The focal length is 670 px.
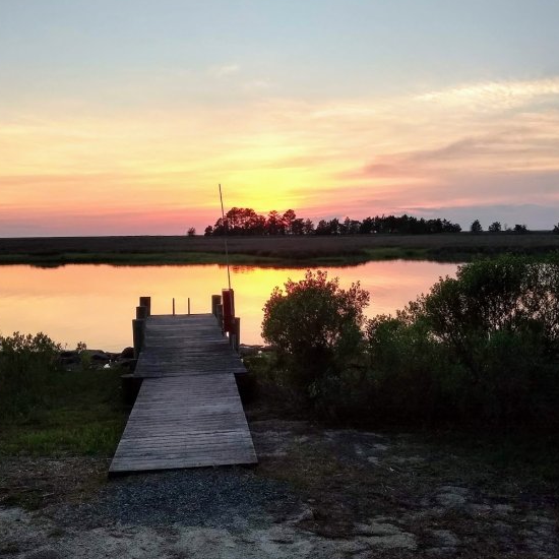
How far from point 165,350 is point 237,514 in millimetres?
9559

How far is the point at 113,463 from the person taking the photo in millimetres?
9046

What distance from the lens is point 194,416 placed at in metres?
11.3

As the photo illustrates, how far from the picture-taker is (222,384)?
13.5 meters

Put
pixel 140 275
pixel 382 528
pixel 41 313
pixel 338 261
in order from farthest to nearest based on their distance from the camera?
pixel 338 261 > pixel 140 275 > pixel 41 313 > pixel 382 528

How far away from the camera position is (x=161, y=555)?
639cm

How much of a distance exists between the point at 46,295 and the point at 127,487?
34.2 m

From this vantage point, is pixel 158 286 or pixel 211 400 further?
pixel 158 286

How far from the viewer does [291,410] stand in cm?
1305

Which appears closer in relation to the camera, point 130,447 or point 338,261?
point 130,447

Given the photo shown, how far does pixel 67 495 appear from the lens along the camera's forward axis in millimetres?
8211

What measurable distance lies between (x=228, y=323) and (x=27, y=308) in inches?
803

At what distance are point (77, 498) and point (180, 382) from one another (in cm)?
577

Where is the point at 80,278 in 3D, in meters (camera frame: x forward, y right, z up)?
(51.11, -15.16, 0.03)

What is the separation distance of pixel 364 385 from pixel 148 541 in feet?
18.9

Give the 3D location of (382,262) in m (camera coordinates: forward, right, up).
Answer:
(64.01, 9.79, 1.58)

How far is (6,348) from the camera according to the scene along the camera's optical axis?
644 inches

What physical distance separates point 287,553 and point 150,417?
5400 mm

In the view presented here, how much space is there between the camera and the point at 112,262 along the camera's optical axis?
7021 centimetres

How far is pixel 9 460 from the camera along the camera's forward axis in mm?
9866

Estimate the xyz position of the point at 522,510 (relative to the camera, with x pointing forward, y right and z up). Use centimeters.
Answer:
(769, 279, -265)

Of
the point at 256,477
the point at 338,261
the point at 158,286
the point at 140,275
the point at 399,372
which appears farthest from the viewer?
the point at 338,261

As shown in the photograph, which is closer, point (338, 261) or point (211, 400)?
point (211, 400)
